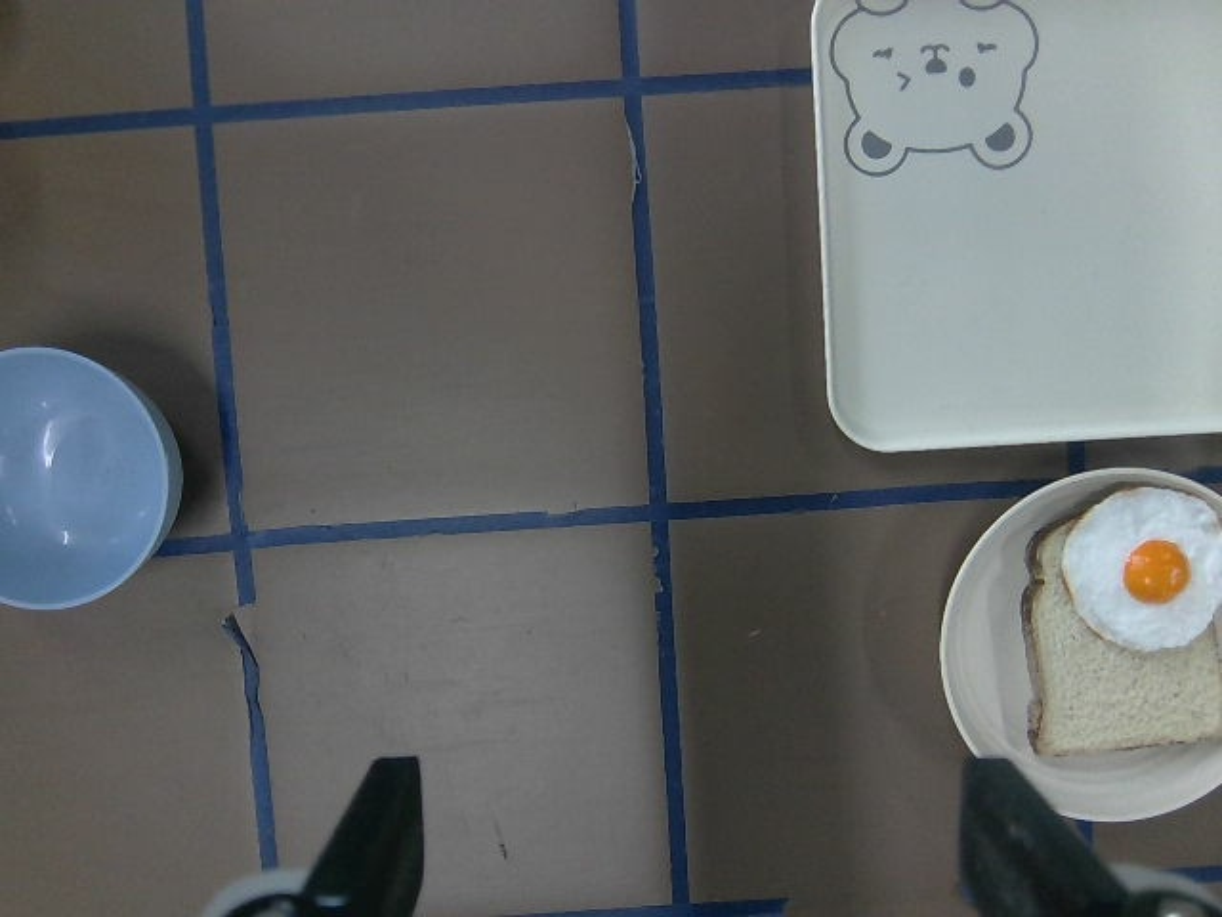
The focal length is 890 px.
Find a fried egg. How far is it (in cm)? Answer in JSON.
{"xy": [1142, 553], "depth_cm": 47.9}
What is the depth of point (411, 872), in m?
0.140
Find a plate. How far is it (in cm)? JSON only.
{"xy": [1148, 782], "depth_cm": 50.0}
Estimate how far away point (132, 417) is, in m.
0.492
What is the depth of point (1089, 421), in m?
0.501
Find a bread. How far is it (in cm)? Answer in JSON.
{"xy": [1104, 696], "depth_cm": 49.1}
